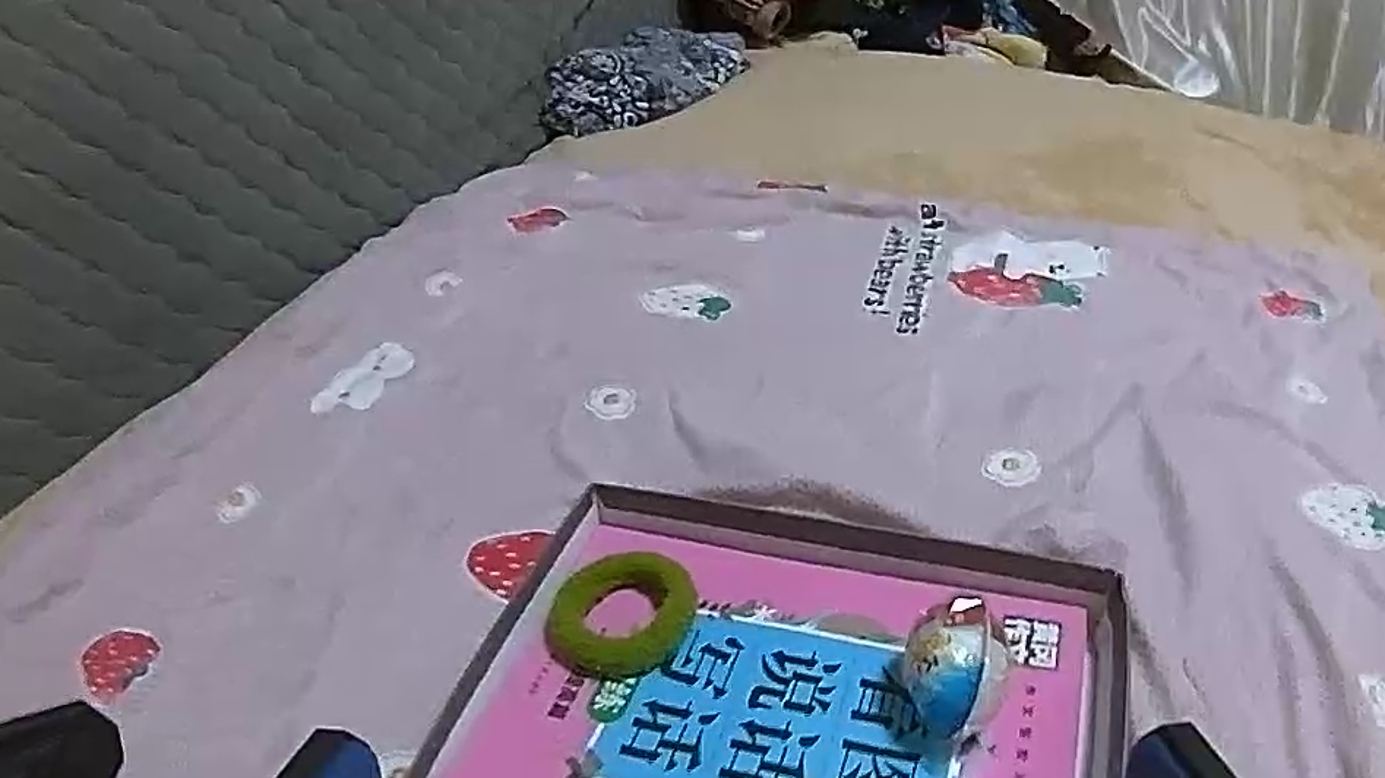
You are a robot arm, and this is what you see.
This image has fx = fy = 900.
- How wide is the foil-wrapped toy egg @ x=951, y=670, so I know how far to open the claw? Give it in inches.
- About 1.9 inches.
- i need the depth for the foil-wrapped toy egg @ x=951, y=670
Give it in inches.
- It's about 15.2 inches away.
